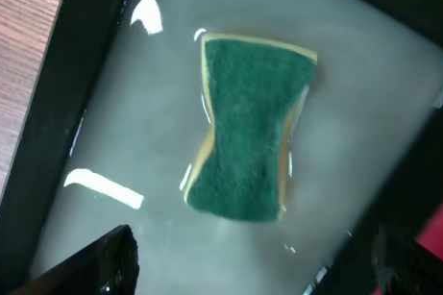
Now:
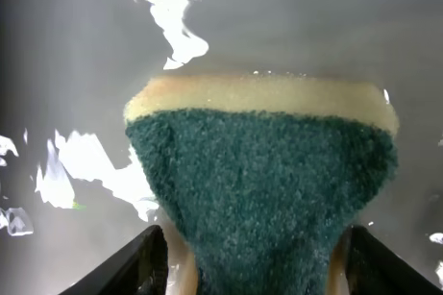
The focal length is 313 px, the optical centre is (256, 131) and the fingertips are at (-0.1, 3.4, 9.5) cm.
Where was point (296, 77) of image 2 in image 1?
[278, 40]
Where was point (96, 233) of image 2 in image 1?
[154, 119]
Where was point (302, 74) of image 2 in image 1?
[281, 41]
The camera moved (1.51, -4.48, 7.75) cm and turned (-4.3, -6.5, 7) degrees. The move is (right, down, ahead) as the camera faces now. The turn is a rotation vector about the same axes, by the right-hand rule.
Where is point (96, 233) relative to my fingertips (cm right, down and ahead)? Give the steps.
In image 1: (154, 119)
Lens distortion: small
With the camera's turn undone = (154, 119) rotated by (4.3, 6.5, -7) degrees = (190, 106)
Parallax in y = 106 - 233 = -127 px
Pixels from centre = 106 - 131 = -25 px
Depth = (focal length * move down - pixels from centre * move ahead) / parallax = (313 * (-4.48) - (-25) * 7.75) / (-127) = (-1402.24 - (-193.75)) / (-127) = -1208.49 / (-127) = 9.5 cm
Right of the camera = (x - centre x) * depth / focal length = (96 - 256) * 9.5 / 313 = -4.9 cm
Down from the camera = (y - centre y) * depth / focal length = (233 - 131) * 9.5 / 313 = 3.1 cm
From the fingertips = (right, down, depth) - fingertips = (-4.9, 3.1, 9.5) - (-0.1, 3.4, 9.5) = (-4.8, -0.3, 0.0) cm
Is that point where the fingertips would close? maybe
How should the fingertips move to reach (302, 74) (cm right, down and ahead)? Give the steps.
In image 1: (281, 41)
Lens distortion: small
With the camera's turn undone = (281, 41) rotated by (4.3, 6.5, -7) degrees = (305, 9)
Parallax in y = 9 - 74 = -65 px
Pixels from centre = 9 - 131 = -122 px
Depth = (focal length * move down - pixels from centre * move ahead) / parallax = (313 * (-4.48) - (-122) * 7.75) / (-65) = (-1402.24 - (-945.5)) / (-65) = -456.74 / (-65) = 7.0 cm
Right of the camera = (x - centre x) * depth / focal length = (302 - 256) * 7.0 / 313 = 1.0 cm
Down from the camera = (y - centre y) * depth / focal length = (74 - 131) * 7.0 / 313 = -1.3 cm
From the fingertips = (right, down, depth) - fingertips = (1.0, -1.3, 7.0) - (-0.1, 3.4, 9.5) = (1.1, -4.7, -2.5) cm
Is that point where the fingertips would close? no
